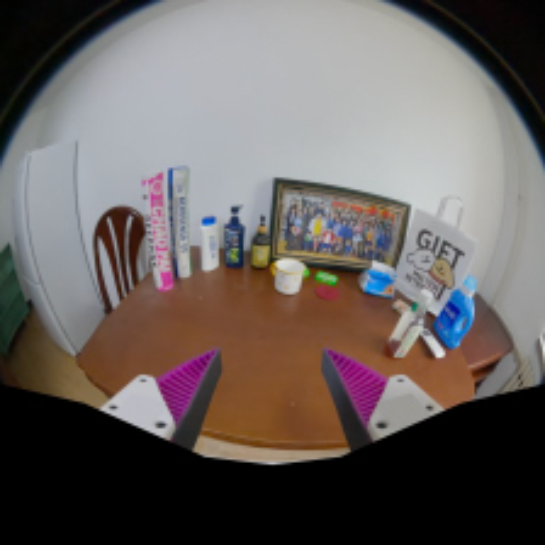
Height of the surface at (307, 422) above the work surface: 0 millimetres
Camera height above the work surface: 416 millimetres
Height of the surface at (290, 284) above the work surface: 43 millimetres
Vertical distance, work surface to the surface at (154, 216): 251 millimetres
